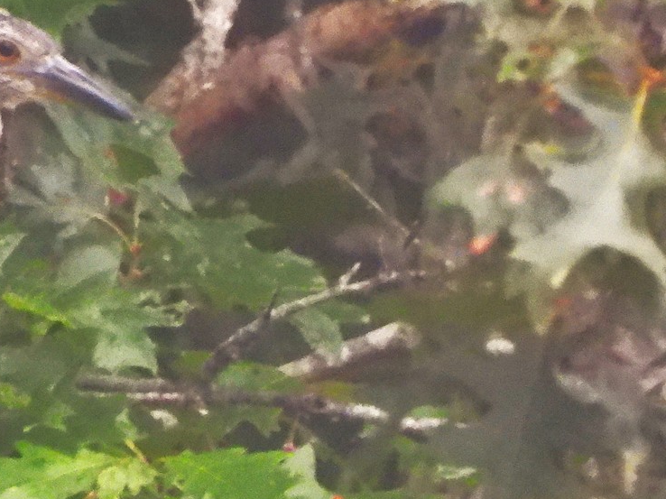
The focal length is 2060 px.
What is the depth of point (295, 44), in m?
1.840
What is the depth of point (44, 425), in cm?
153.6
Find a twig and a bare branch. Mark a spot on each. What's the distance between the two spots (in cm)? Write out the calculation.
Twig: pixel (287, 402), depth ≈ 152.8 cm
Bare branch: pixel (291, 308), depth ≈ 160.4 cm
Offset in the image plane ≈ 6.9 cm
Depth offset = 160.4 − 152.8 = 7.6 cm
Straight-line distance = √(offset in the image plane² + depth offset²) = √(6.9² + 7.6²) = 10.3 cm
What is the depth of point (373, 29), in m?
1.748
